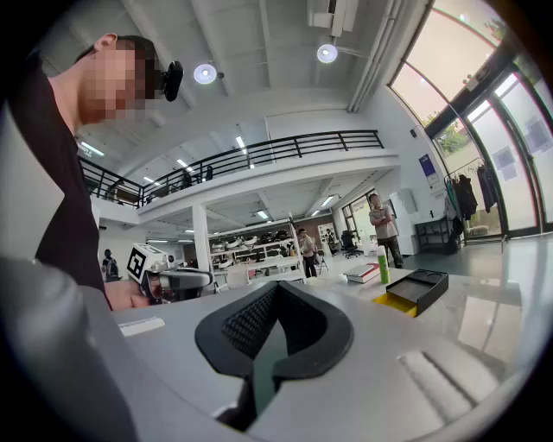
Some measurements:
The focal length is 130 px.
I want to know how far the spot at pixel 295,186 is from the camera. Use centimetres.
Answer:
~367.5 cm.
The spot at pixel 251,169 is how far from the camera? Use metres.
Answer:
~2.693 m.
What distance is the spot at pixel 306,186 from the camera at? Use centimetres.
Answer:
~378.2 cm.
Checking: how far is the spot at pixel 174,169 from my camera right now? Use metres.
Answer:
~5.447 m.
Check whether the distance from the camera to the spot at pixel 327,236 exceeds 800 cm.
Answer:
No.
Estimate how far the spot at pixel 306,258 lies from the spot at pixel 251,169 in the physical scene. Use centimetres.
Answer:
~273.4 cm.
